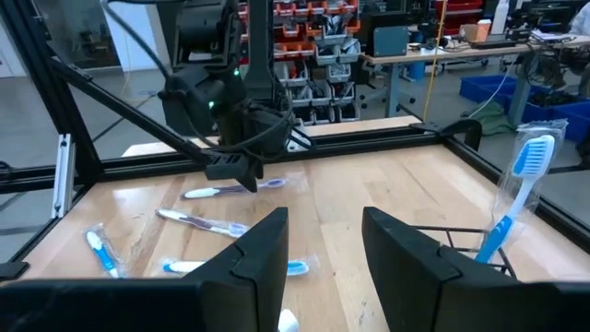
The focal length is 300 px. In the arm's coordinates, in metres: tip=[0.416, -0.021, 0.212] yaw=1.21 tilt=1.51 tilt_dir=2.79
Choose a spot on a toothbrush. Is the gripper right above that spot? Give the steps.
Toothbrush: at (531, 164)
Where the gripper would land: below the image
Gap right in the image ≈ 0.144 m
Gap up in the image ≈ 0.089 m
Image right, in the arm's axes = (cos(yaw), sin(yaw)) = (cos(1.21), sin(1.21)) = (0.353, 0.936)
Image up, in the arm's axes = (-sin(yaw), cos(yaw)) = (-0.936, 0.353)
Move = gap right × image right + gap up × image up = 0.144 × (0.353, 0.936) + 0.089 × (-0.936, 0.353) = (-0.032, 0.166) m
New position = tip + move = (0.416, -0.021) + (-0.032, 0.166) = (0.384, 0.145) m
Length of the move = √((-0.032)² + 0.166²) = 0.169 m
Lined up (within 0.02 m)? 0.169 ≥ 0.02, so no
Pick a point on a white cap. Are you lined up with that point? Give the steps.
White cap: at (289, 318)
Where the gripper would land: below the image
Gap right in the image ≈ -0.034 m
Gap up in the image ≈ 0.106 m
Image right, in the arm's axes = (cos(yaw), sin(yaw)) = (cos(1.21), sin(1.21)) = (0.353, 0.936)
Image up, in the arm's axes = (-sin(yaw), cos(yaw)) = (-0.936, 0.353)
Move = gap right × image right + gap up × image up = -0.034 × (0.353, 0.936) + 0.106 × (-0.936, 0.353) = (-0.111, 0.006) m
New position = tip + move = (0.416, -0.021) + (-0.111, 0.006) = (0.305, -0.015) m
Length of the move = √((-0.111)² + 0.006²) = 0.111 m
Lined up (within 0.02 m)? 0.111 ≥ 0.02, so no
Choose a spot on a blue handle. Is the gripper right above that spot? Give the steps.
Blue handle: at (499, 234)
Where the gripper would land: below the image
Gap right in the image ≈ 0.133 m
Gap up in the image ≈ 0.089 m
Image right, in the arm's axes = (cos(yaw), sin(yaw)) = (cos(1.21), sin(1.21)) = (0.353, 0.936)
Image up, in the arm's axes = (-sin(yaw), cos(yaw)) = (-0.936, 0.353)
Move = gap right × image right + gap up × image up = 0.133 × (0.353, 0.936) + 0.089 × (-0.936, 0.353) = (-0.036, 0.156) m
New position = tip + move = (0.416, -0.021) + (-0.036, 0.156) = (0.380, 0.135) m
Length of the move = √((-0.036)² + 0.156²) = 0.160 m
Lined up (within 0.02 m)? 0.160 ≥ 0.02, so no
